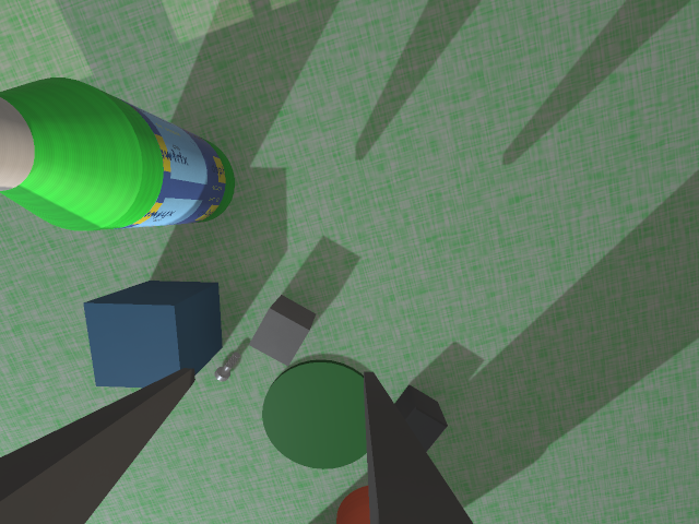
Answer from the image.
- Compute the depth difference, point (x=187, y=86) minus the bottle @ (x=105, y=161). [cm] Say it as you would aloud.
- Nine centimetres
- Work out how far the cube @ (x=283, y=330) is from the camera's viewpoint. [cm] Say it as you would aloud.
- Nineteen centimetres
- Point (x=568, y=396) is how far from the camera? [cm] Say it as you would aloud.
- Twenty-three centimetres
